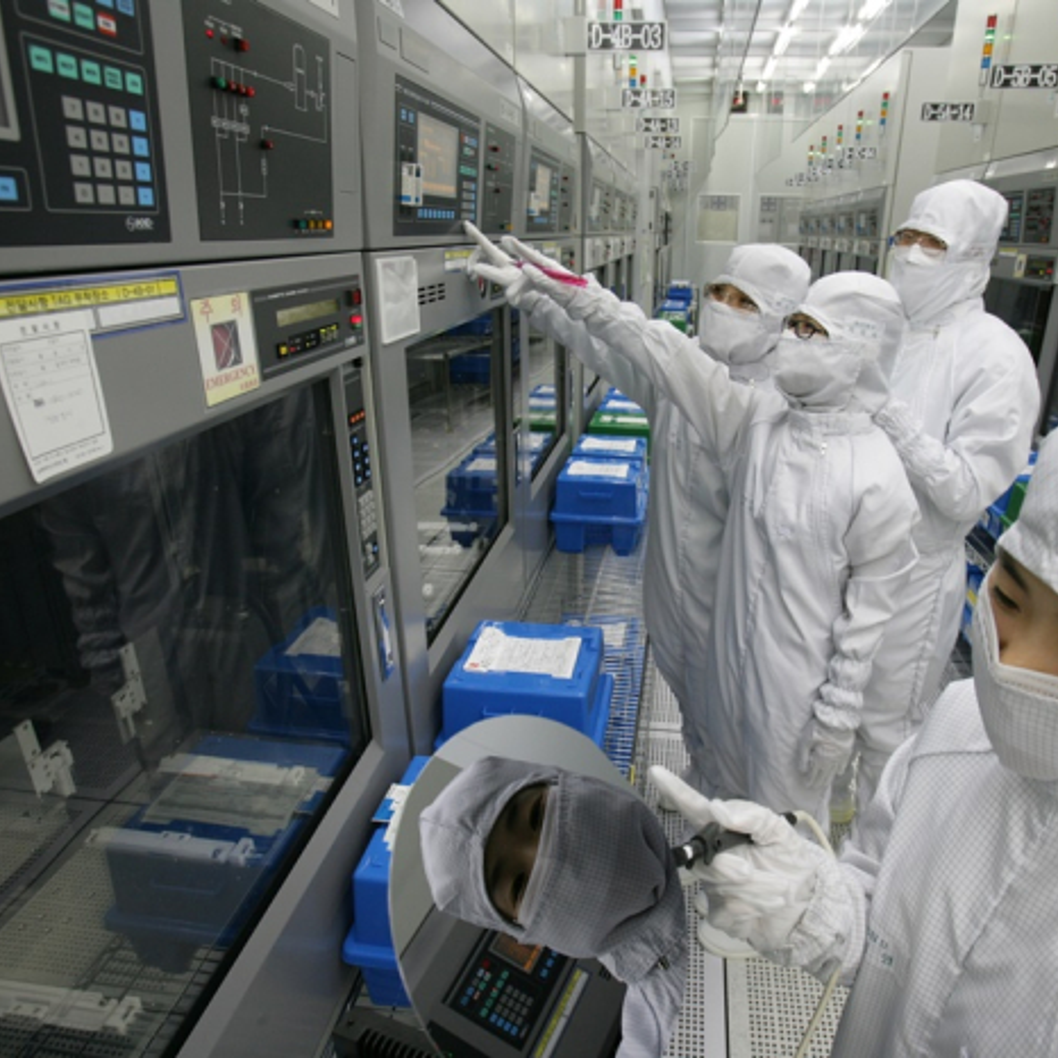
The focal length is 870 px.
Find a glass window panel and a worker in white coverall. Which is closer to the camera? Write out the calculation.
Glass window panel: pixel (455, 459), depth ≈ 179.4 cm
Worker in white coverall: pixel (943, 448), depth ≈ 159.5 cm
Depths: 159.5 < 179.4
Closer: worker in white coverall
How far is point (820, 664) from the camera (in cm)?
137.5
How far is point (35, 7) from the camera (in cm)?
59.7
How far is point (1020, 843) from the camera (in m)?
0.760
